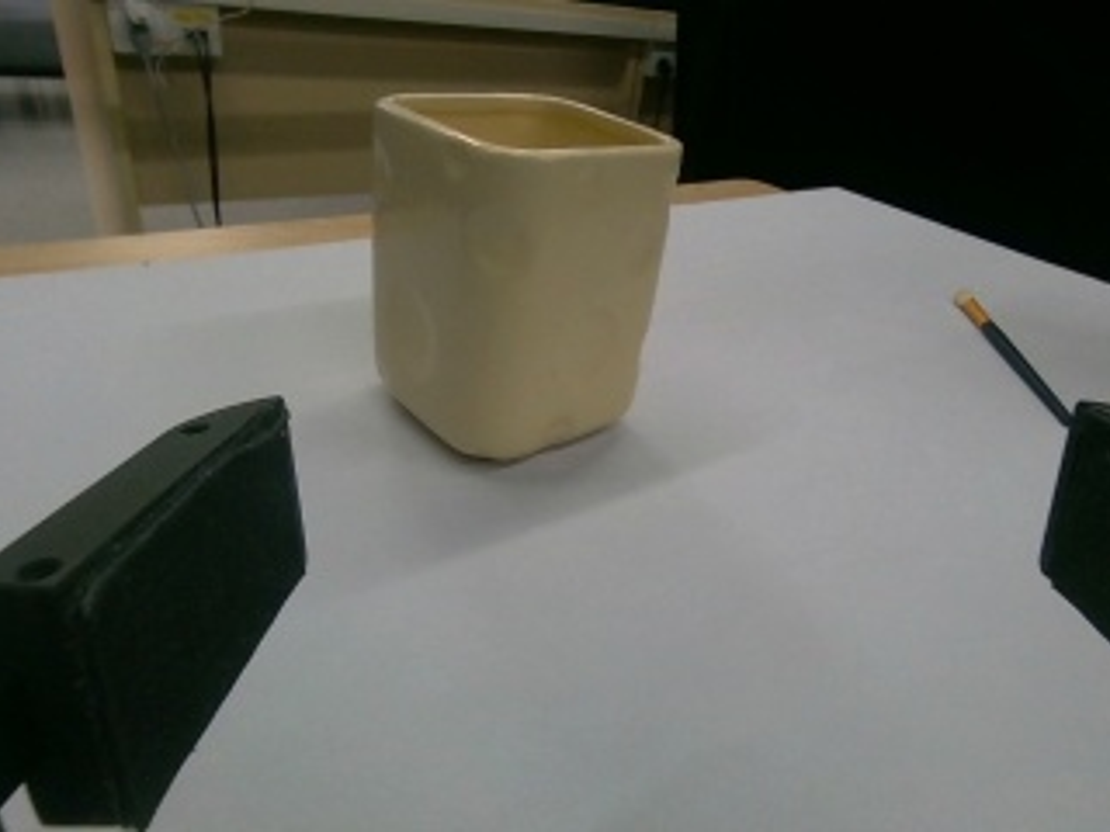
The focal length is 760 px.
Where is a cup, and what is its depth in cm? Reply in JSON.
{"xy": [525, 182], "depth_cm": 21.2}
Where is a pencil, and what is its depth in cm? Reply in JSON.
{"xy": [969, 303], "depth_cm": 48.0}
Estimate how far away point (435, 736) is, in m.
0.18
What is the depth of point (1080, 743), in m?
0.20
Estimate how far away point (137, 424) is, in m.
0.27
